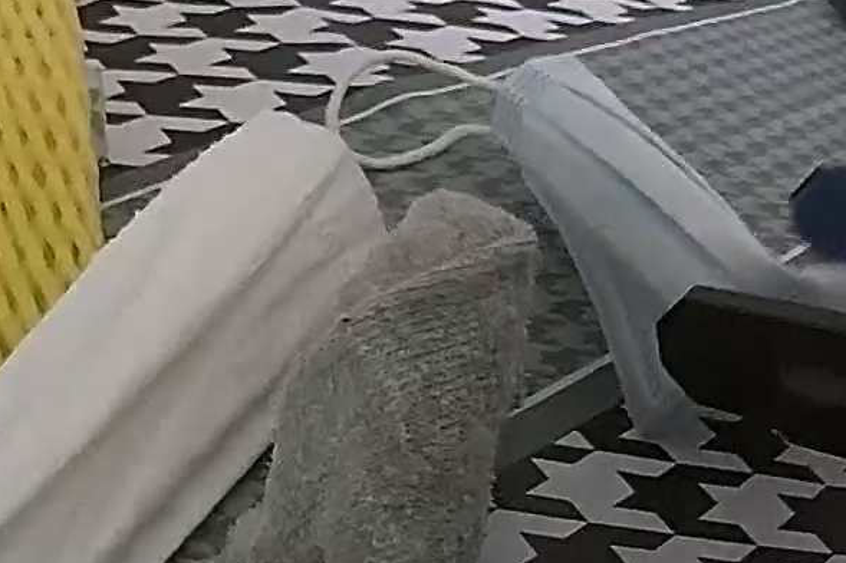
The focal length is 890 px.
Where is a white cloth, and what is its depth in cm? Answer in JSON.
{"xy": [121, 420], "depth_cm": 14.2}
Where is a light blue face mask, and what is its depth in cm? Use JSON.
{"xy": [648, 233], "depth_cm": 15.3}
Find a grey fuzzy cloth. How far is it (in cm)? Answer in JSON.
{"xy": [361, 537], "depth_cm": 9.0}
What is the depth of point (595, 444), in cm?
16.7
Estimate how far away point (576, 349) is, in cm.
18.4
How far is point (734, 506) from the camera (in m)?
0.157
